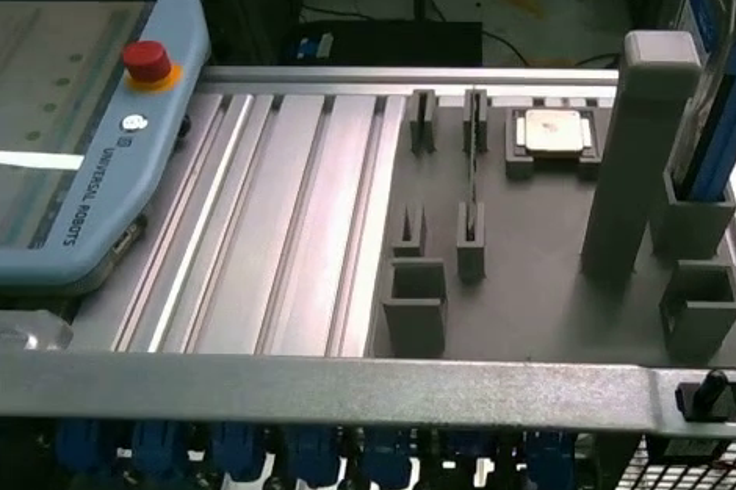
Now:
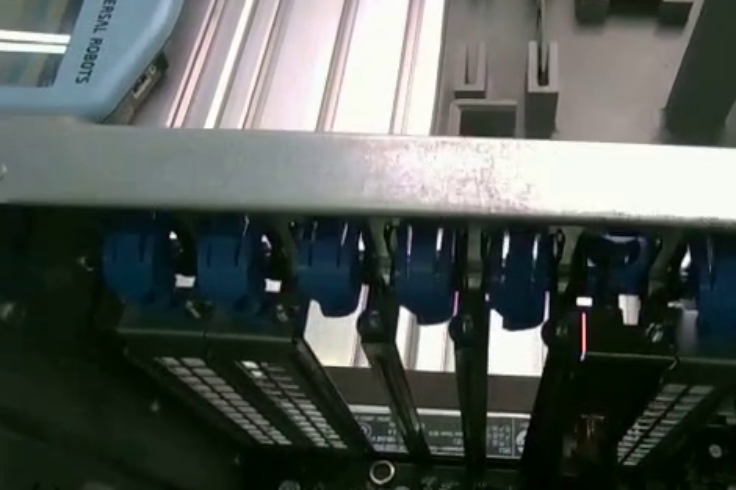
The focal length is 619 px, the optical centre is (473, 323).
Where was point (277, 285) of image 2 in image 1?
[200, 455]
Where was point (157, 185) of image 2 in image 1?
[94, 400]
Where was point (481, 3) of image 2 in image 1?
[425, 163]
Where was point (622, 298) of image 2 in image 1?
[479, 461]
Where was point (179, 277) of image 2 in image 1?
[119, 450]
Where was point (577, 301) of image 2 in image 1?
[443, 464]
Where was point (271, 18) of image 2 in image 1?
[241, 178]
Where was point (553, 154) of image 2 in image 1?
[391, 371]
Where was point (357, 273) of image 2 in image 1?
[261, 446]
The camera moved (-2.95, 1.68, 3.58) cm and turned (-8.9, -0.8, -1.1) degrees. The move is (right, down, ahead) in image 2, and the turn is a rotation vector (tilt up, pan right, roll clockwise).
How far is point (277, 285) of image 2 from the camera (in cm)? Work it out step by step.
In image 1: (200, 455)
Lens distortion: small
Without the rotation = (200, 455) rotated by (8.9, 0.8, 1.1) degrees = (214, 351)
Parallax in y = 351 − 285 = 66 px
Pixels from centre = 351 − 323 = 28 px
Depth = (focal length × move down − pixels from centre × move ahead) ÷ parallax = (619 × 1.68 − 28 × 3.58) ÷ 66 = (1039.92 − 100.24) ÷ 66 = 939.68 ÷ 66 = 14.2 cm
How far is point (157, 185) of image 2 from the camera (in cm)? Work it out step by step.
In image 1: (94, 400)
Lens distortion: small
Without the rotation = (94, 400) rotated by (8.9, 0.8, 1.1) degrees = (108, 296)
Parallax in y = 296 − 185 = 111 px
Pixels from centre = 296 − 323 = -27 px
Depth = (focal length × move down − pixels from centre × move ahead) ÷ parallax = (619 × 1.68 − (-27) × 3.58) ÷ 111 = (1039.92 − (-96.66)) ÷ 111 = 1136.58 ÷ 111 = 10.2 cm
